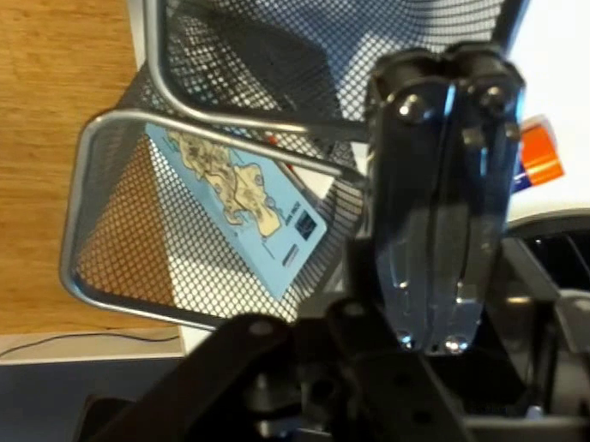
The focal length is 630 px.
Tell me how far into the scene the blue printed card seen at (246, 200) sits, measured from the camera. Tell me briefly.
26.8 centimetres from the camera.
Judge whether pixel (435, 252) lies more than 6 centimetres away from the camera. Reply YES or NO.
YES
Estimate the extra distance from the camera to pixel (90, 319) compared with pixel (53, 184). Tell me briefly.
Pixel (90, 319) is farther by 30.2 centimetres.
Find the depth of pixel (392, 281). Tell me briefly.
About 14.4 centimetres.
depth from camera for pixel (249, 116)
Tell me briefly.
19.7 centimetres, roughly.
Less than 340 centimetres from the camera: is that where pixel (28, 231) is? Reply YES or NO.
YES
Camera distance of pixel (478, 164)? Tell me briefly.
It's about 12.7 centimetres away.
